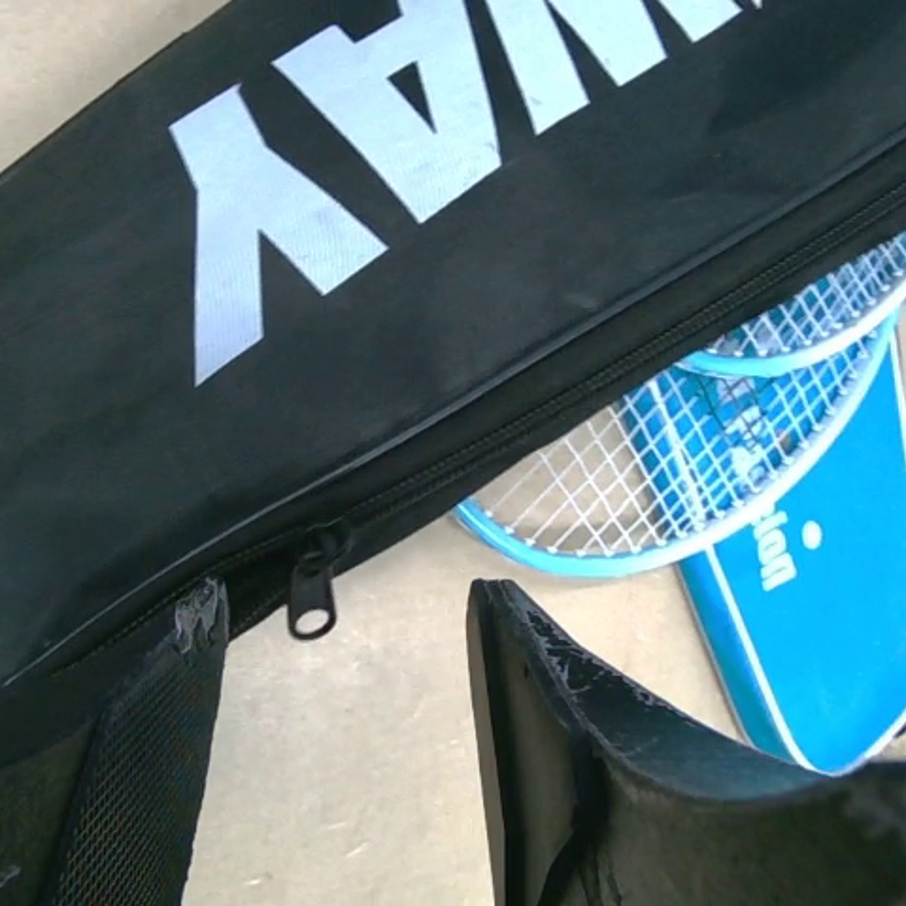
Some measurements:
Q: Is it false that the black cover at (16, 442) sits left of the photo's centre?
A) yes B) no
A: B
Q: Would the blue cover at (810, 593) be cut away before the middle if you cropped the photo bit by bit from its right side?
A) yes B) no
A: A
